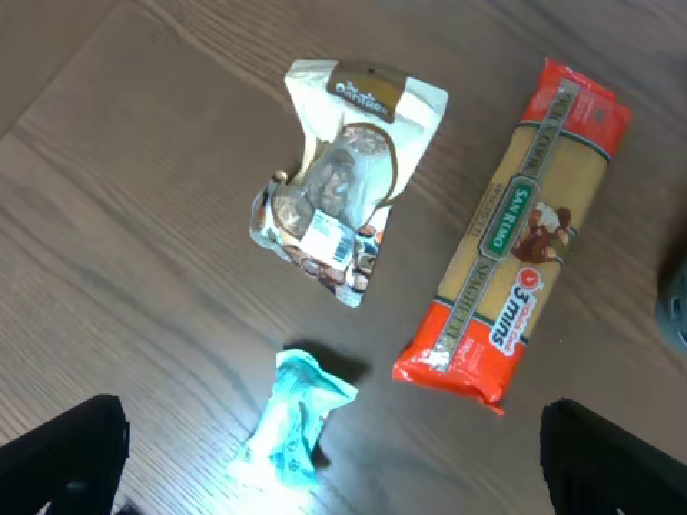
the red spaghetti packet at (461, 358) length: 305 mm
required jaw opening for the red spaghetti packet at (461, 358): 83 mm
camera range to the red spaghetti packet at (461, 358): 385 mm
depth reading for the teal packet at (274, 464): 375 mm
